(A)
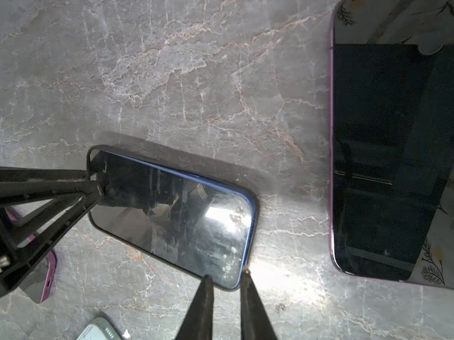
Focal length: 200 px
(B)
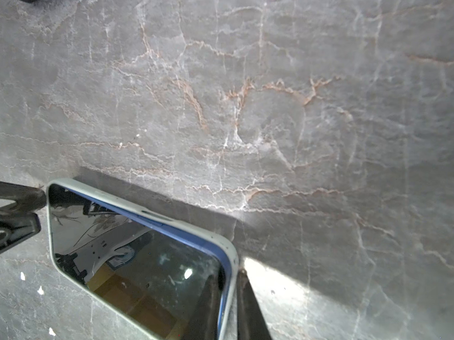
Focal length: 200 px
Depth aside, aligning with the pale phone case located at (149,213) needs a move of 5 cm to the left and 1 cm up.
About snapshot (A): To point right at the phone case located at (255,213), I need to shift 2 cm to the right and 0 cm up.
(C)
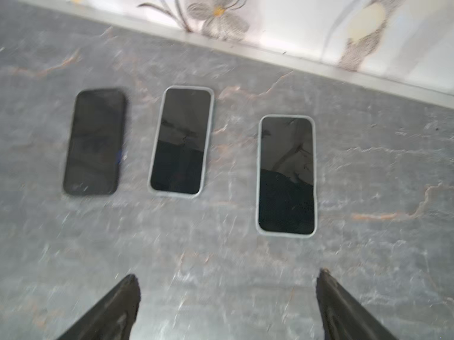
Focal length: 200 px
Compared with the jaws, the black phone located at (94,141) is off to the left.
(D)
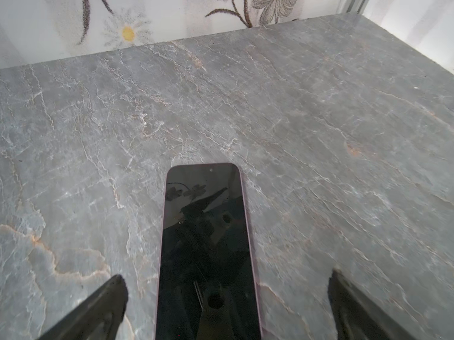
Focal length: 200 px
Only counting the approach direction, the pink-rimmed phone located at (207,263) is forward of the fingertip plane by 5 cm.
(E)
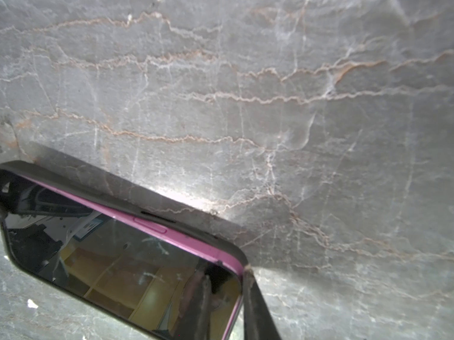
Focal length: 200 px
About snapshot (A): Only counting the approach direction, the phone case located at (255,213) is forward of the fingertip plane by 5 cm.
